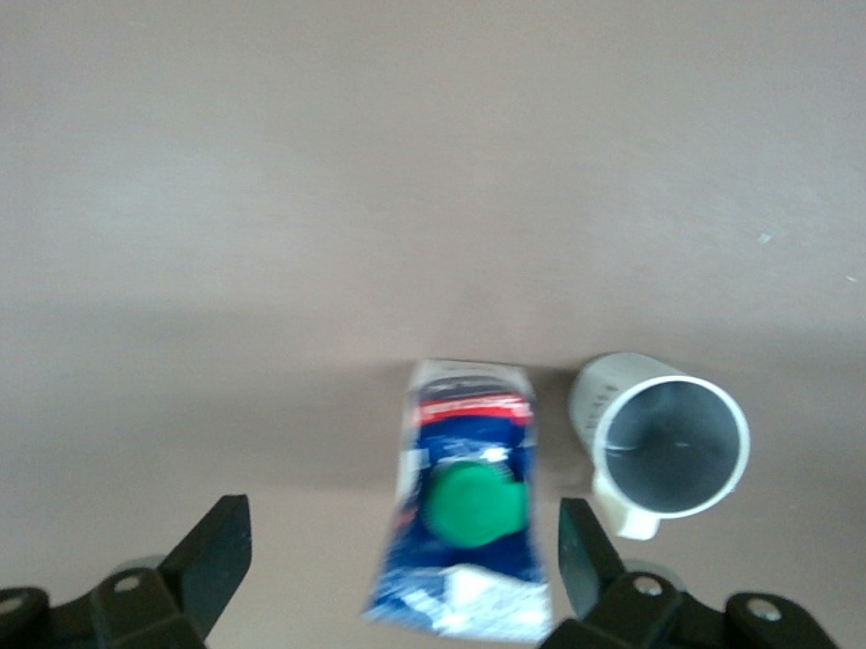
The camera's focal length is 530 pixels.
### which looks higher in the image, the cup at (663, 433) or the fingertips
The cup at (663, 433)

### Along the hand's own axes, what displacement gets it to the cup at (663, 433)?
17.0 cm to the right, then 2.9 cm down, then 20.4 cm forward

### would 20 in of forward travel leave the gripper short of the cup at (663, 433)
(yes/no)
No

